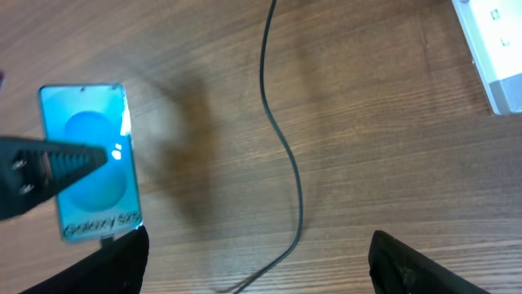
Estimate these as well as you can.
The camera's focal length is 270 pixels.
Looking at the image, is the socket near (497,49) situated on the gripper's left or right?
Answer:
right
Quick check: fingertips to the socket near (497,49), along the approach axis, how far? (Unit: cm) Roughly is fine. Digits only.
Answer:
15
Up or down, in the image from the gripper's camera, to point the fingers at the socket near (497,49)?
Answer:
up
